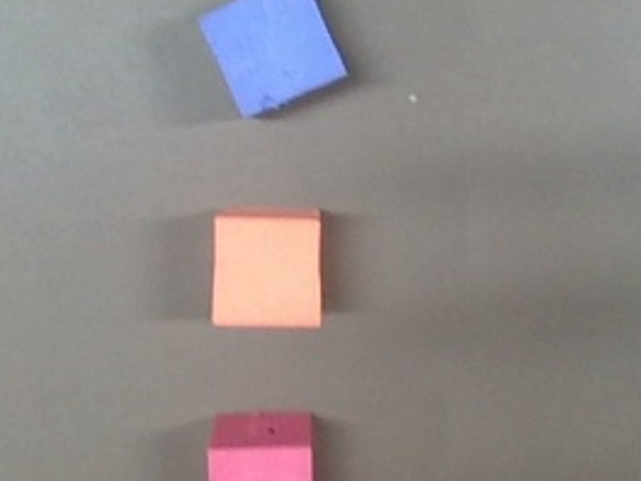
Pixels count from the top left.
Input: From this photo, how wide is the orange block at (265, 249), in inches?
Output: I'd say 2.3 inches.
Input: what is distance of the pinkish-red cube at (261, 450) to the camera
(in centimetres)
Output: Around 54.3 centimetres.
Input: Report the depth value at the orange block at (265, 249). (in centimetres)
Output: Close to 52.1 centimetres.
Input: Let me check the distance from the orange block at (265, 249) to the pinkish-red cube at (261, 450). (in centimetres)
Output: My estimate is 11.8 centimetres.
